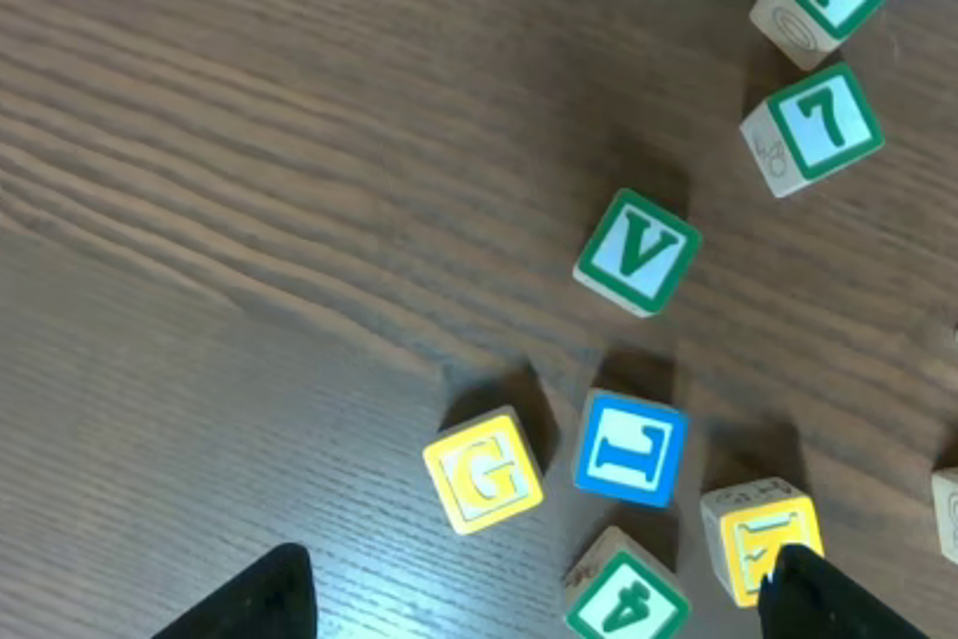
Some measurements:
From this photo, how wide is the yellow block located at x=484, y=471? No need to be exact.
3 centimetres.
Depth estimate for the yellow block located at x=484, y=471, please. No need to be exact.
24 centimetres.
